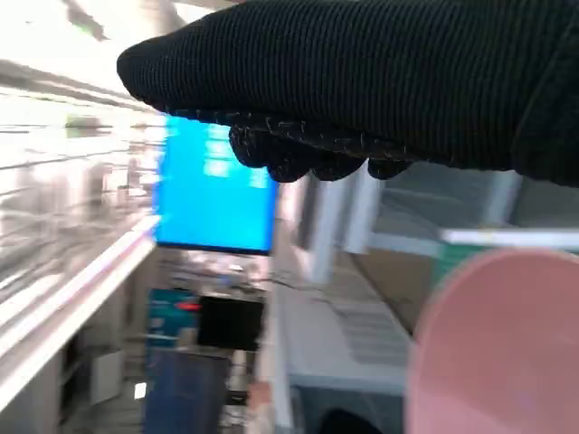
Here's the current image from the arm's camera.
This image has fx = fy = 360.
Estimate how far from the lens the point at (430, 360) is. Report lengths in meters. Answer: Roughly 0.241 meters
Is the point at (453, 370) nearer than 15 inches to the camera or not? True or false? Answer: True
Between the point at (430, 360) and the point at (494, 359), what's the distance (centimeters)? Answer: Roughly 3.8 centimeters
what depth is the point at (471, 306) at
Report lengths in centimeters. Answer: Roughly 22.6 centimeters
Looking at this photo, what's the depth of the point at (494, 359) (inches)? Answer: Roughly 9.0 inches
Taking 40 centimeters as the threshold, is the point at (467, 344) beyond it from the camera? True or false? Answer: False
